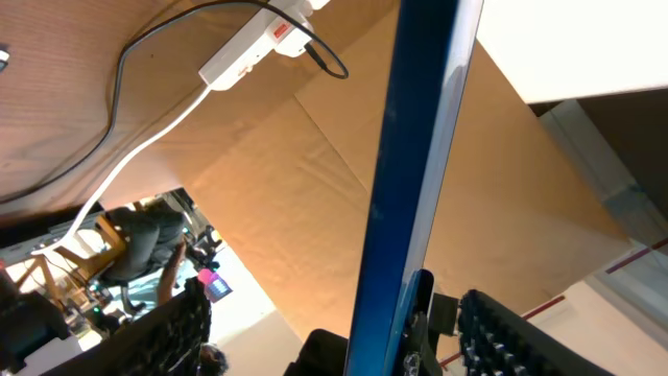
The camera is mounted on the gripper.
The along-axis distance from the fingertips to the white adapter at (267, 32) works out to 362 mm.
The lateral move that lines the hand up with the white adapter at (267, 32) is 80 mm left.
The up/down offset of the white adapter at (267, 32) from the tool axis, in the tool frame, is 62 mm up.
